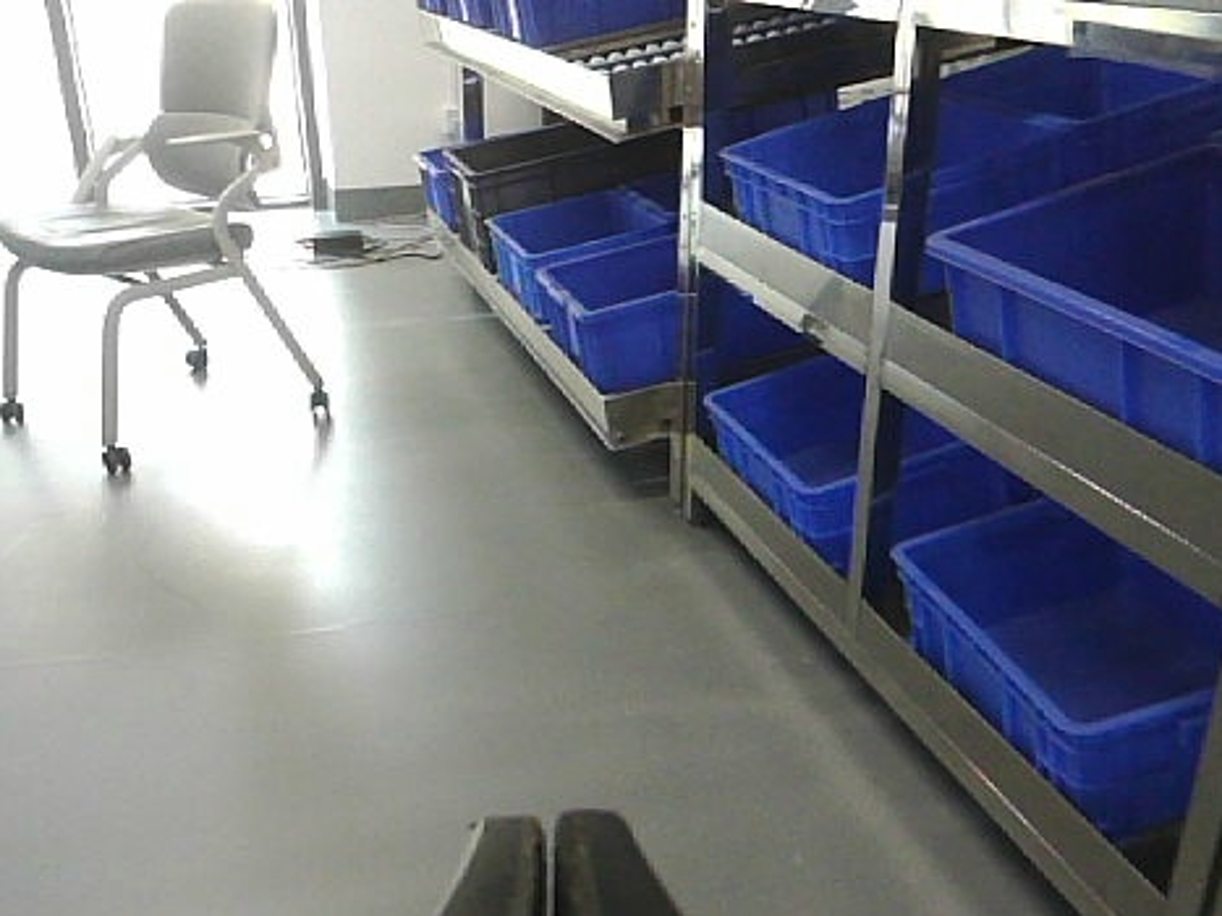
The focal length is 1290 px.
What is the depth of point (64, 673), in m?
1.980
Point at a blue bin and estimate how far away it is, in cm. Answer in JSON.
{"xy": [1150, 289], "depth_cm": 144.2}
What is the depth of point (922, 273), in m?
1.518
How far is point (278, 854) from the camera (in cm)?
157.6
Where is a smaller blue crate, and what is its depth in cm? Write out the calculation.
Position in the image: (603, 215)
Edges: (504, 280), (631, 192)
Span in the image = √((631 - 504)² + (280 - 192)²) = 155 px
Actual span ≈ 36.5 cm
Depth = focal length · actual span / span in the image = 1290 · 36.5 / 155 = 303.8 cm
